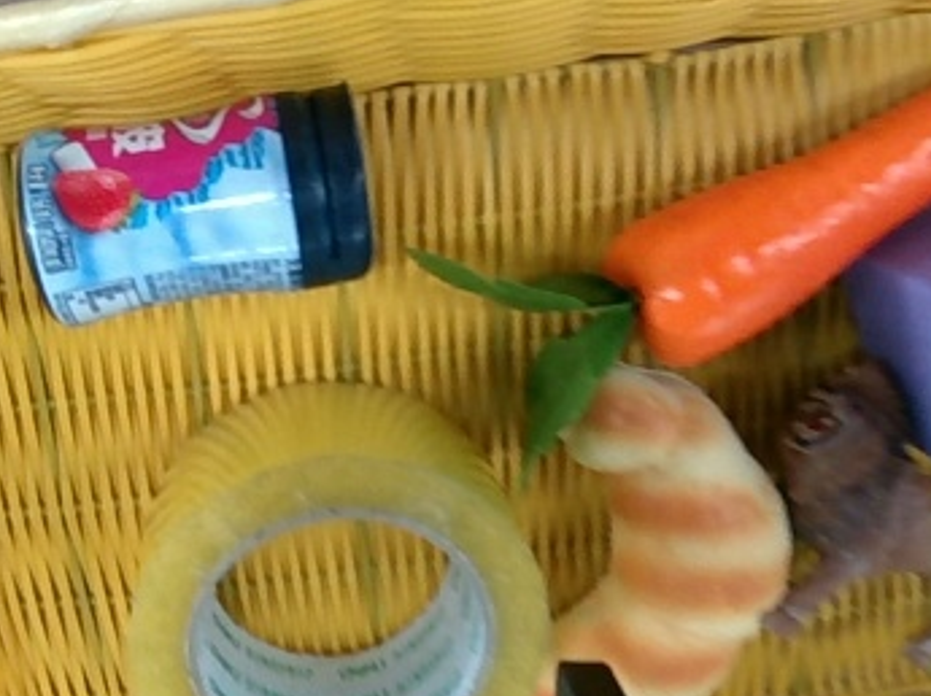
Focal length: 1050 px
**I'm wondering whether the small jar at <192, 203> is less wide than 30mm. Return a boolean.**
false

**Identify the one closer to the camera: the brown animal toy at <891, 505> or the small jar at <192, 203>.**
That's the small jar.

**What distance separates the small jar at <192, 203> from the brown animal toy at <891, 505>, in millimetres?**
Just about 210mm.

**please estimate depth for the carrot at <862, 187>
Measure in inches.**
Roughly 10.3in.

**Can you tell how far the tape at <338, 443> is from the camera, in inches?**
Estimated at 10.5in.

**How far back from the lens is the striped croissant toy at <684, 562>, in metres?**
It's about 0.289m away.

